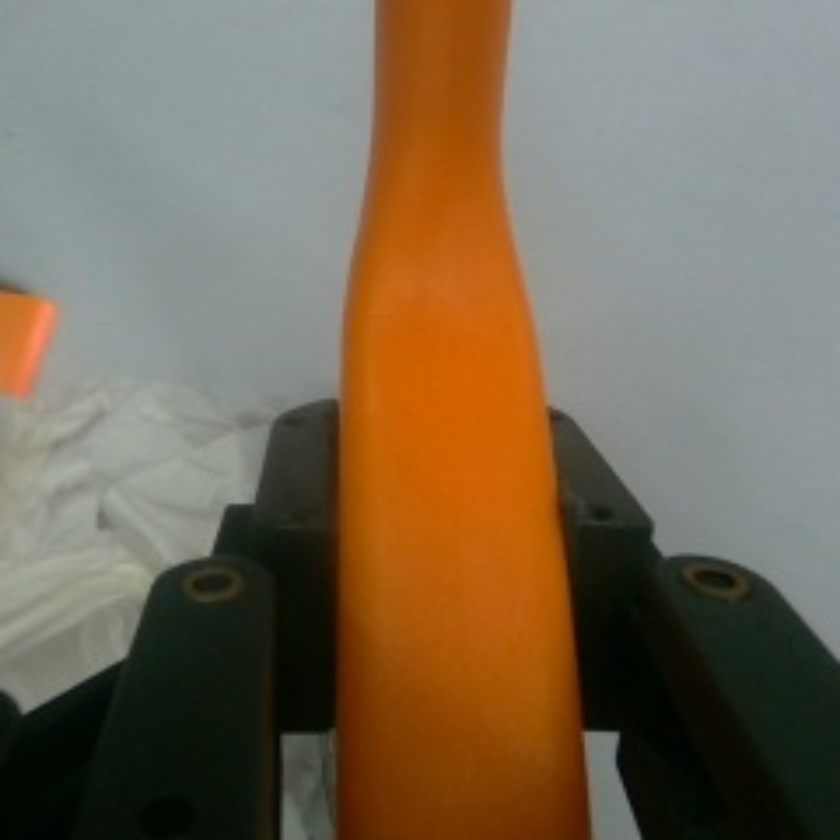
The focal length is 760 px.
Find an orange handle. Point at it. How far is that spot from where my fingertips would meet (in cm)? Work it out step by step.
Where the fingertips would meet: pixel (408, 463), depth ≈ 11.2 cm
Orange handle: pixel (460, 708), depth ≈ 6.9 cm
Ahead = object depth - fingertip depth = 6.9 - 11.2 = -4.3 cm
Right of the fingertips ≈ 0.1 cm
Down from the fingertips ≈ 2.0 cm
Straight-line distance = √(ahead² + right² + down²) = √((-4.3)² + 0.1² + 2.0²) = 4.7 cm
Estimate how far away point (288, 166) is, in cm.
20.6
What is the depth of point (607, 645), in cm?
7.9
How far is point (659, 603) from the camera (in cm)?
7.0
